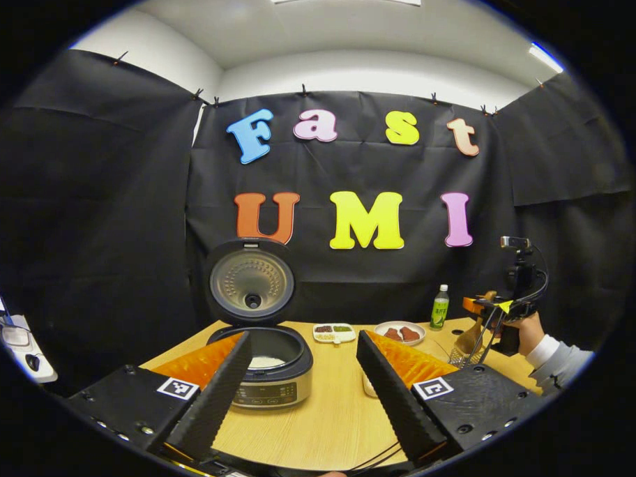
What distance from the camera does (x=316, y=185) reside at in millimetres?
1005

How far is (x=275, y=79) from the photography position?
1315mm

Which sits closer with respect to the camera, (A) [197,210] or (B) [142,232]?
(B) [142,232]

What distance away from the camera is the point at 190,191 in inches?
38.44

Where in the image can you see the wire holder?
(465, 354)

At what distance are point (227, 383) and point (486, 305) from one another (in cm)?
45.3

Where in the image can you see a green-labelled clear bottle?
[439, 309]

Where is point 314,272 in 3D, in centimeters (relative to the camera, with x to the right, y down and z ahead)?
(-1.7, 17.2, 98.3)

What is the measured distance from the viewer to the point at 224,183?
3.316 ft

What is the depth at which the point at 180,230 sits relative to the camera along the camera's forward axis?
0.937 m

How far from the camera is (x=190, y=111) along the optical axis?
866 mm

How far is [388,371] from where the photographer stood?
9.1 cm

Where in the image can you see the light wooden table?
(327, 417)

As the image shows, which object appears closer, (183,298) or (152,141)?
(152,141)

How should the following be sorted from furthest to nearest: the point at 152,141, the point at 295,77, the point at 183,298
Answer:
the point at 295,77 > the point at 183,298 > the point at 152,141

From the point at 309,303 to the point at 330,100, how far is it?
3.898ft

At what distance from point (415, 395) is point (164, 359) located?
2.261 feet

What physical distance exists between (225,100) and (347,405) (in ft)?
5.460

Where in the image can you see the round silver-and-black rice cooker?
(271, 365)

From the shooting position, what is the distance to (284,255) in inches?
18.45

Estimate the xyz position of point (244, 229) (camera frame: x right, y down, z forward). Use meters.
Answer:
(-0.344, -0.047, 1.000)
